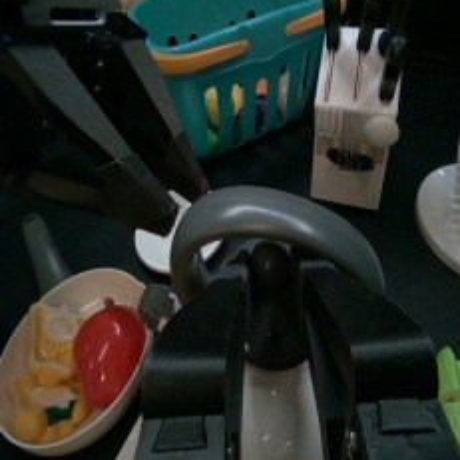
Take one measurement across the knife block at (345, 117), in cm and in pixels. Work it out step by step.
Actual span ~ 6.9 cm
Opposite edges: (316, 116), (396, 120)
Apparent span = sqrt((396 - 316)**2 + (120 - 116)**2) = 80 px
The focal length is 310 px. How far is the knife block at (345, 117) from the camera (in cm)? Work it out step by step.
Depth = focal length * actual span / apparent span = 310 * 6.9 / 80 = 26.7 cm
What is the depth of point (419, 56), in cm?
52.5
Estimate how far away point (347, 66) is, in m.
0.287
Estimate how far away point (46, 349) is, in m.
0.253
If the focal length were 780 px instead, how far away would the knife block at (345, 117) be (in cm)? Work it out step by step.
Depth = focal length * actual span / apparent span = 780 * 6.9 / 80 = 67.3 cm
